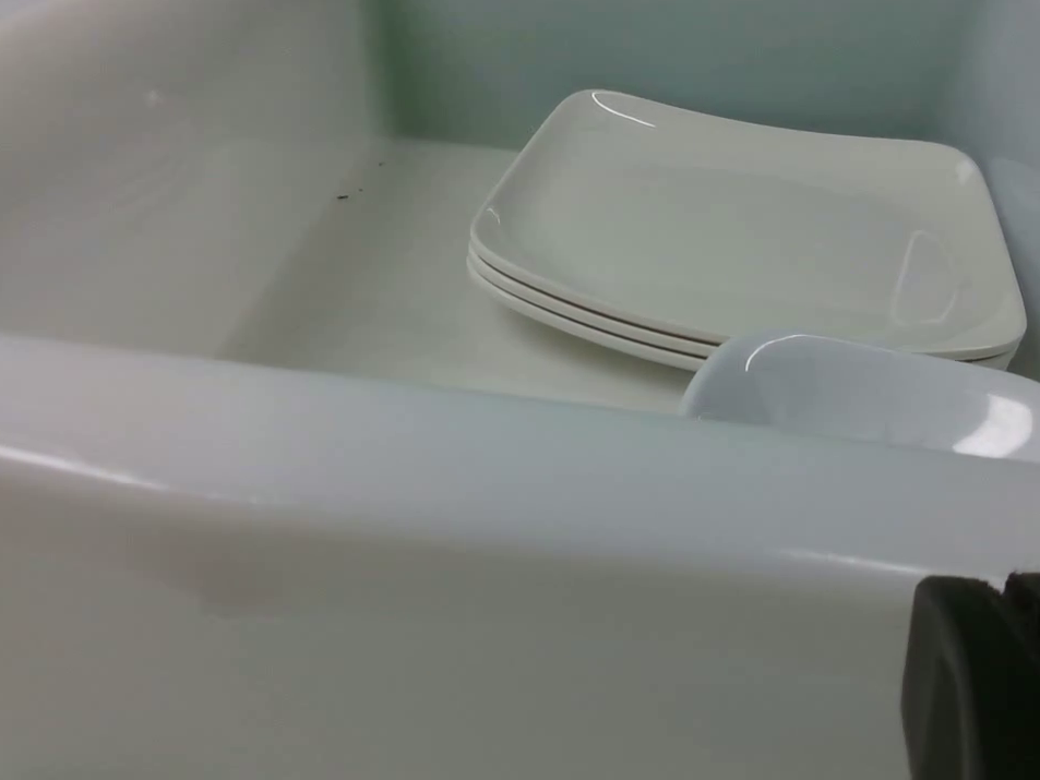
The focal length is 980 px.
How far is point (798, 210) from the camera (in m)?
0.501
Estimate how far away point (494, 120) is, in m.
0.587
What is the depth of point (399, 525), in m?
0.128
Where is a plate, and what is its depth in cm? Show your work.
Location: (715, 227)
Edge pixels: (494, 190), (1013, 274)
Apparent size = sqrt((1013 - 494)^2 + (274 - 190)^2) = 526 px
True size ≈ 23.9 cm
Distance = focal length * true size / apparent size = 980 * 23.9 / 526 = 44.5 cm
